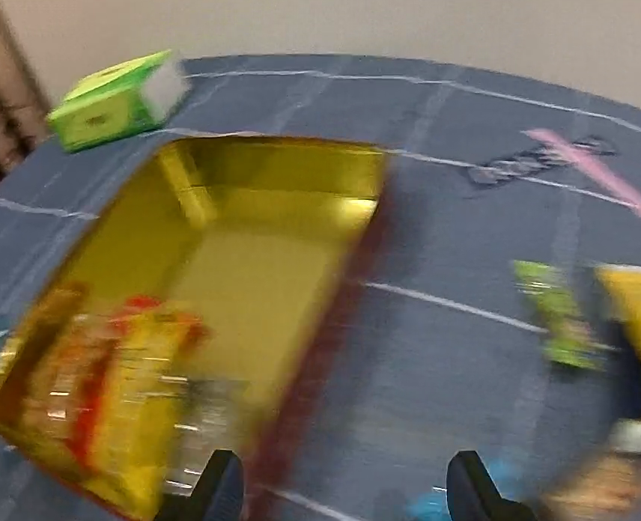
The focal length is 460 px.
Give the depth of the tin at pixel x=197, y=284 relative to the camera.
[1] 424 mm [2] 289 mm [3] 198 mm [4] 135 mm
-> 2
How far does the camera sit from the spot at x=369, y=305?
[1] 254 mm [2] 132 mm
-> 1
Estimate depth: the spot at x=52, y=146.
[1] 274 mm [2] 523 mm
-> 2
What distance is the spot at x=24, y=290 from the camera at?
[1] 177 mm [2] 95 mm [3] 329 mm
-> 3
